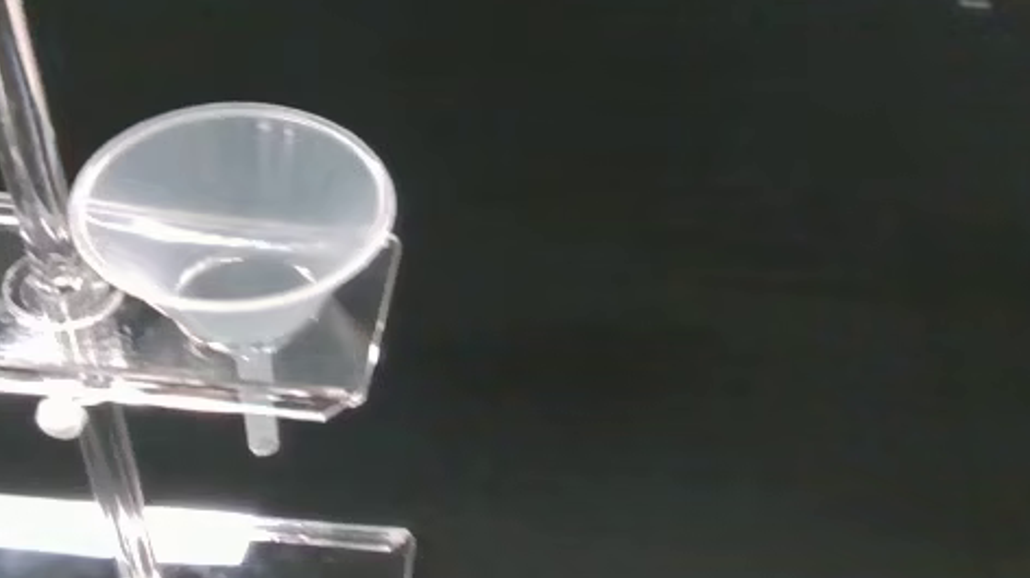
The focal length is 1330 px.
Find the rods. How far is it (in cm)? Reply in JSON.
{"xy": [9, 88], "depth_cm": 37.1}
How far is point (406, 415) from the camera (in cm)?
60.8
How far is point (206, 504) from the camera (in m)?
0.567
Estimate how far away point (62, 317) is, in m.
0.398
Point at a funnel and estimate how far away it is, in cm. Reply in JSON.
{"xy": [238, 221], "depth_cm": 41.3}
